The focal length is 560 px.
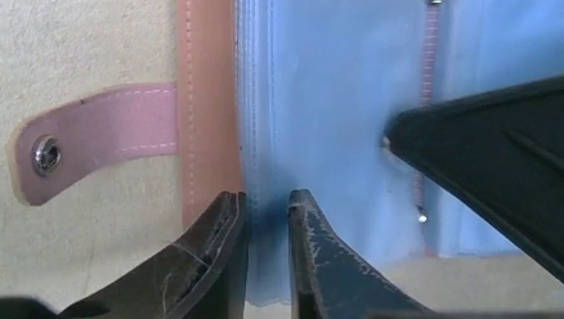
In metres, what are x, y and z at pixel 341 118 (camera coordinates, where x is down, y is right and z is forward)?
(-0.012, 0.018, 0.163)

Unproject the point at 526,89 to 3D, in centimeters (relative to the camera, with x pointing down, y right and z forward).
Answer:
(-1.8, 6.4, 14.1)

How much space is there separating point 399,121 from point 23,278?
0.122m

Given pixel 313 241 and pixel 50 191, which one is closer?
pixel 313 241

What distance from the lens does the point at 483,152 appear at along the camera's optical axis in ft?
0.497

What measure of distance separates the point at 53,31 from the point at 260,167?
6.9cm

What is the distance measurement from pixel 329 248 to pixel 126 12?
0.094 m

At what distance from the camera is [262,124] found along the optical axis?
0.155 meters

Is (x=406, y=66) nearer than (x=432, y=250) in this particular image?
Yes

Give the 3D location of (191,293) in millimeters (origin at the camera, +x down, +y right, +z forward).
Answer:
(19, -13, 80)

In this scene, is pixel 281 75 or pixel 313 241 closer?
pixel 313 241

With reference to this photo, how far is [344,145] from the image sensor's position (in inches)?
6.52

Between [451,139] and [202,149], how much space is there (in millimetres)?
74

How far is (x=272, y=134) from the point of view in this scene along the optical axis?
0.157 meters

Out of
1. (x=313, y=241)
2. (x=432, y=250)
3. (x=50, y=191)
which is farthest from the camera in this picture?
(x=432, y=250)

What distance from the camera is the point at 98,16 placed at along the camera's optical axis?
5.99 inches

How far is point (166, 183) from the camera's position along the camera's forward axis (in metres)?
0.171

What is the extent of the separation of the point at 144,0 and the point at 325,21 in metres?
0.051

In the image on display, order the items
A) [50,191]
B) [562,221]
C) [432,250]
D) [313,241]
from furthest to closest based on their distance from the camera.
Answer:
[432,250], [50,191], [562,221], [313,241]

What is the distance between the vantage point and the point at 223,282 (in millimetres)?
91

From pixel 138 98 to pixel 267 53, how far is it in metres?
0.041

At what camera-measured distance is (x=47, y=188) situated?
16.3 centimetres

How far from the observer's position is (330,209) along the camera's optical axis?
0.170 meters
